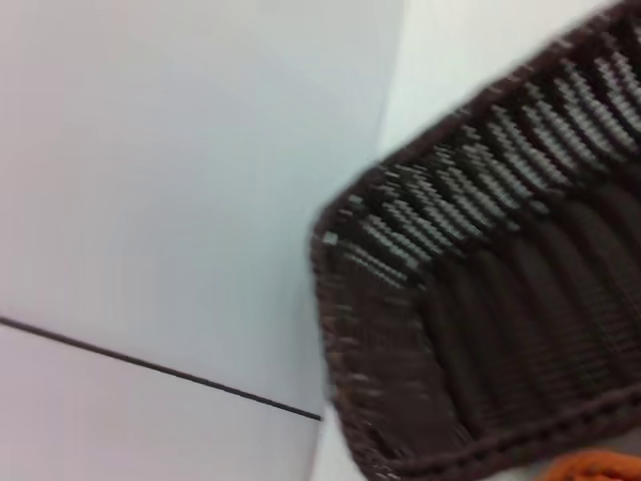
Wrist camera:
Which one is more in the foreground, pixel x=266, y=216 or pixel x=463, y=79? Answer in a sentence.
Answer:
Of pixel x=266, y=216 and pixel x=463, y=79, nearest the camera position is pixel x=266, y=216.
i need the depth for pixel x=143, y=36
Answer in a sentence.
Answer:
In this image, the depth of pixel x=143, y=36 is roughly 426 mm.
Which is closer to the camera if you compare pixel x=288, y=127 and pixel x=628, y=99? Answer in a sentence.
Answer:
Of the two, pixel x=288, y=127 and pixel x=628, y=99, the one nearest the camera is pixel x=628, y=99.
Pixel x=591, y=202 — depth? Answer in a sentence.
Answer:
Seen from the camera, pixel x=591, y=202 lies at a depth of 465 mm.
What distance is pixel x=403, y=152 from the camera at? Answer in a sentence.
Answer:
Seen from the camera, pixel x=403, y=152 lies at a depth of 478 mm.
